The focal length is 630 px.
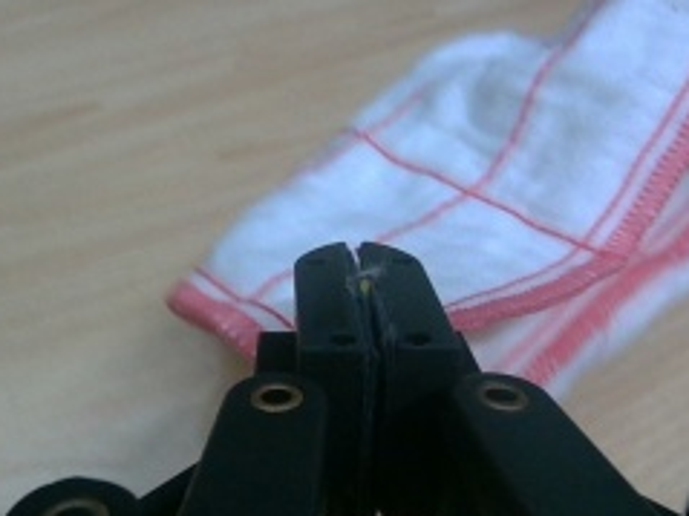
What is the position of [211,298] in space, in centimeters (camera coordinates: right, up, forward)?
(-4.1, -1.2, 19.1)

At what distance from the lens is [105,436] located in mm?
171

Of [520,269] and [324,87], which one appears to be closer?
[520,269]

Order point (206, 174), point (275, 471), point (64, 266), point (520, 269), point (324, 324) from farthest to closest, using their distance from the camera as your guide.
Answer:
1. point (206, 174)
2. point (64, 266)
3. point (520, 269)
4. point (324, 324)
5. point (275, 471)

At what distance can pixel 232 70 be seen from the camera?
286 millimetres

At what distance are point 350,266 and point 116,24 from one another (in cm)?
26.2

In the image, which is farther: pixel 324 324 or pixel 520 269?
pixel 520 269

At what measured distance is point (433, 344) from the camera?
0.078 metres

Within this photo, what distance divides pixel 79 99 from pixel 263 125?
0.082 meters

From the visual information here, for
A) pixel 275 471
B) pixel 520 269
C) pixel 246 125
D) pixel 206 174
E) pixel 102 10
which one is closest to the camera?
pixel 275 471

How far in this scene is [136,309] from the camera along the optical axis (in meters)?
0.199

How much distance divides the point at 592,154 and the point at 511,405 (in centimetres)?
14.1

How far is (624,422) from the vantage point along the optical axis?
18.9cm

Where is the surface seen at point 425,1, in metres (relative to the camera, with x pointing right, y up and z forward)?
(0.042, 0.135, 0.337)

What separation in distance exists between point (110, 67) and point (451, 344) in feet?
0.835

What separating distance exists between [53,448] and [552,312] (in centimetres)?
14.9

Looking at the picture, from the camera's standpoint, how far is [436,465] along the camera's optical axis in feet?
0.262

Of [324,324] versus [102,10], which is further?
[102,10]

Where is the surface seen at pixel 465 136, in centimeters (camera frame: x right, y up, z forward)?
(3.8, 3.8, 20.3)

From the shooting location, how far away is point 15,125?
0.251 meters

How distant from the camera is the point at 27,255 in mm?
209

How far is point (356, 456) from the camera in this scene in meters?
0.079

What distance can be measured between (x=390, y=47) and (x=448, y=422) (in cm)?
26.3
